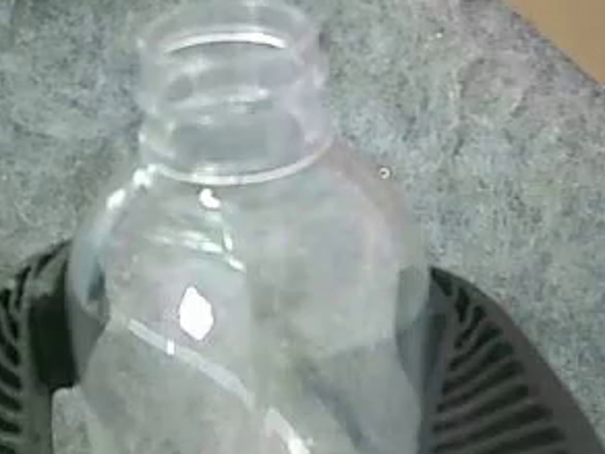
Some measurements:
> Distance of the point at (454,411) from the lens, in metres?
0.105m
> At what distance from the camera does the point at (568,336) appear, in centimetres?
24.0cm
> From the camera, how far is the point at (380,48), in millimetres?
254mm
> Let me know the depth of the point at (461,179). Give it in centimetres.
24.7cm
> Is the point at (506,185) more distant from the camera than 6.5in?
yes
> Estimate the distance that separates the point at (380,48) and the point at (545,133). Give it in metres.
0.050m
